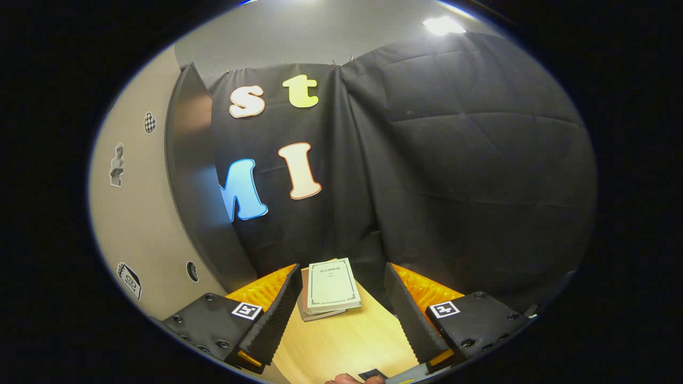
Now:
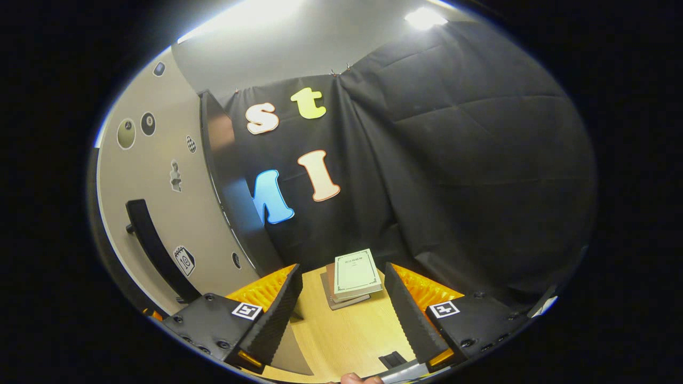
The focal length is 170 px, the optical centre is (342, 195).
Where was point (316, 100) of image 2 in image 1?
[309, 88]
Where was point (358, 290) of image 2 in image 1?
[334, 305]
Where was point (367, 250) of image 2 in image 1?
[345, 260]
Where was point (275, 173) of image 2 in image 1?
[251, 163]
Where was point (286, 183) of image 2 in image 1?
[262, 176]
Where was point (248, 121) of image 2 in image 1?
[232, 103]
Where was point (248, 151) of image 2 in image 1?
[225, 136]
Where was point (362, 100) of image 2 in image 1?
[360, 94]
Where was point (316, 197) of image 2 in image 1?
[293, 194]
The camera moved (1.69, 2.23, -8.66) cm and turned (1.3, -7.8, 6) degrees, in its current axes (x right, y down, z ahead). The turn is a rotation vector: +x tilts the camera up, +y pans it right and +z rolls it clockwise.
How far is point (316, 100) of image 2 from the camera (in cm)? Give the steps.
Match in image 1: (309, 88)
Lens distortion: too large to triangulate
Depth ~ 92.2 cm
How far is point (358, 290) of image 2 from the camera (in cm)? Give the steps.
Match in image 1: (334, 305)
Lens distortion: too large to triangulate
Depth ~ 48.9 cm
